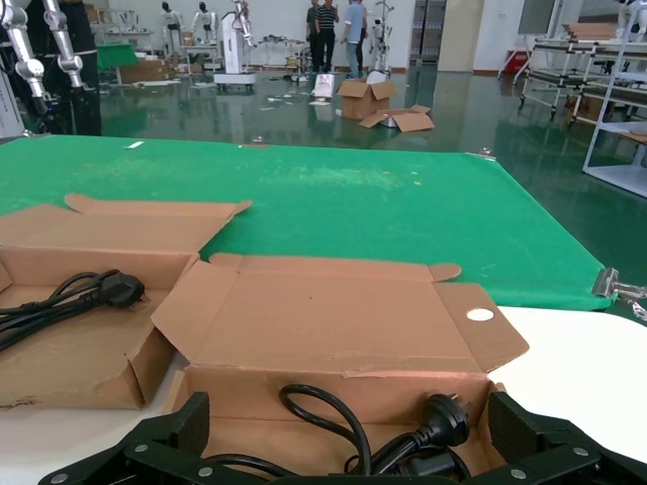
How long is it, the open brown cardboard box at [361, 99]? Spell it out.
forty-six centimetres
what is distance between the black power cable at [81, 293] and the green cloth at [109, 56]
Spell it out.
six hundred twenty-eight centimetres
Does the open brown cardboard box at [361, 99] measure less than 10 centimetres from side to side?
nope
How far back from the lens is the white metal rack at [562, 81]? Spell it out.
three hundred seventy-seven centimetres
